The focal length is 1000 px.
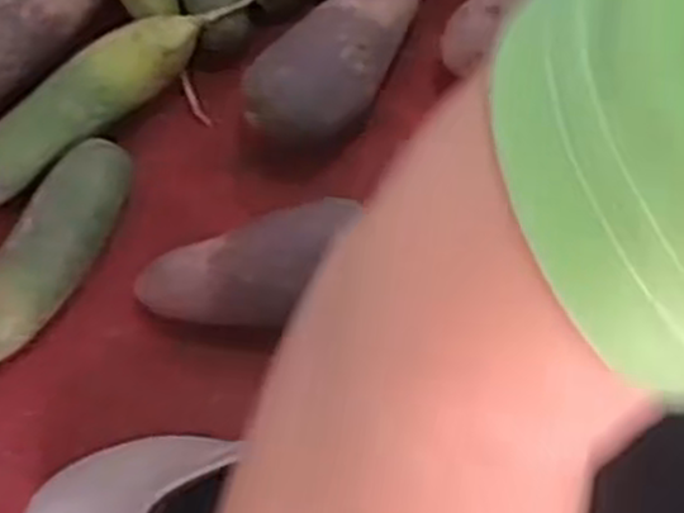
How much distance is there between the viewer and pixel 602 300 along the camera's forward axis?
0.140 meters

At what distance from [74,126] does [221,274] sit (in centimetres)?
17.1

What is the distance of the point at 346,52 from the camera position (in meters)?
0.737

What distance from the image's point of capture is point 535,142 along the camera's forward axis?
0.464 feet

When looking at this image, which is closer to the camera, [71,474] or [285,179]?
[71,474]

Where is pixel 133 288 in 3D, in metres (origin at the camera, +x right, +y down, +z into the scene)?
(-0.154, 0.023, 0.782)

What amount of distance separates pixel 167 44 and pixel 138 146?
82mm

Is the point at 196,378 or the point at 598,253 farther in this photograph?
the point at 196,378

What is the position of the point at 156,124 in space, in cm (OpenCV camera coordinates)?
(-14.1, -10.2, 80.1)

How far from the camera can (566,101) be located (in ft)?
0.460

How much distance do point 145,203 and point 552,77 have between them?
0.673 m

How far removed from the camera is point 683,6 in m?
0.133

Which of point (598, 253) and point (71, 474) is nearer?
point (598, 253)

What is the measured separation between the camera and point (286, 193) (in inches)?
30.93

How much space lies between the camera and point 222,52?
83.0 centimetres

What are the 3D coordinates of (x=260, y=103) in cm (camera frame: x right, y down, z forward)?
(-5.7, -11.1, 73.9)

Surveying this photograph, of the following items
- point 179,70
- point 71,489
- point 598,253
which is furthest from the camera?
point 179,70

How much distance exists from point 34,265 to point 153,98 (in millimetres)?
155

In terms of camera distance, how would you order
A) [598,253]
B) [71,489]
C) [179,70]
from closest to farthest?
[598,253] < [71,489] < [179,70]

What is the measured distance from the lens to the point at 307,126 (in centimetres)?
74.5

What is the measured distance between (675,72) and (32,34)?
0.730m

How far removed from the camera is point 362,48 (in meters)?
0.740

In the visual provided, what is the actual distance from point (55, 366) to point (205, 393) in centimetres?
11.5
